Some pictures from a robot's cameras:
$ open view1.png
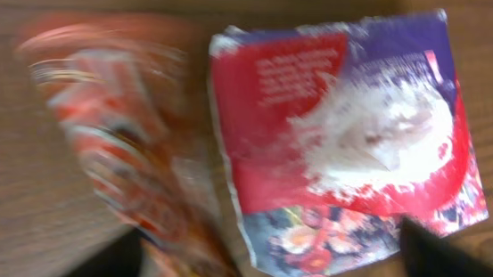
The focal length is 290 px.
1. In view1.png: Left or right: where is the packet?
Right
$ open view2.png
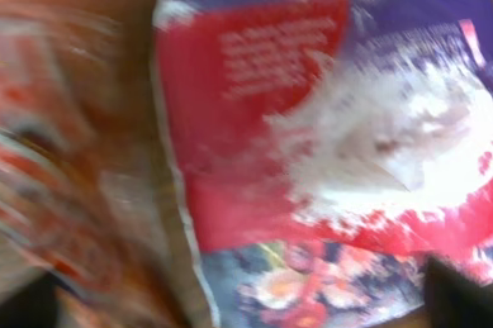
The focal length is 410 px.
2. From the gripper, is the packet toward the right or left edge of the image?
Right
